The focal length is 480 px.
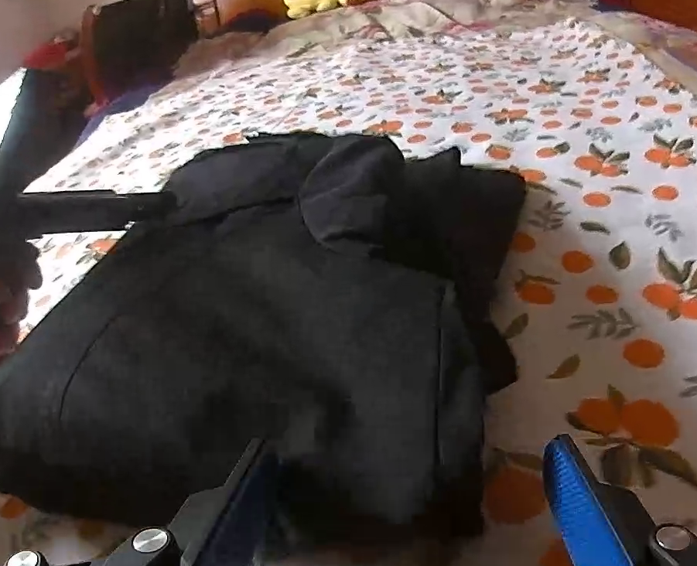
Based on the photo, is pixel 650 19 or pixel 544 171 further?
pixel 650 19

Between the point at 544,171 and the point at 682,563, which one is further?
the point at 544,171

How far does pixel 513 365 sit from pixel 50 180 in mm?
994

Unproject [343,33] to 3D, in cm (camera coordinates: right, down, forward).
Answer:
(-3.8, -76.8, 132.3)

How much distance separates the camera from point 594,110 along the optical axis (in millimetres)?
438

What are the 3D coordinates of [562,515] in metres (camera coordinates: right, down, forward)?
(0.048, 0.053, 0.091)

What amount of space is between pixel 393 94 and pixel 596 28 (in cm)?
39.6

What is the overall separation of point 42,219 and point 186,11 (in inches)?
75.23

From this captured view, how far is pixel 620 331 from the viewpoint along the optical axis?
20.9 cm

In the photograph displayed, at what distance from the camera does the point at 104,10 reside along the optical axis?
111.9 centimetres

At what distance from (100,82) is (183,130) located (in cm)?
76.5

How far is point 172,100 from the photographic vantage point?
110.0 cm

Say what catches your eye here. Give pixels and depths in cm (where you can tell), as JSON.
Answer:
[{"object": "black garment", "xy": [257, 323]}, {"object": "chair", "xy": [134, 28], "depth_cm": 131.5}]

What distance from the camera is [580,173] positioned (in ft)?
1.128

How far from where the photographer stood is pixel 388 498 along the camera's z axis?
0.119m

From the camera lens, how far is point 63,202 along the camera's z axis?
23.9 centimetres

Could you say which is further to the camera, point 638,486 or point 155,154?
point 155,154

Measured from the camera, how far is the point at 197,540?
0.238 feet
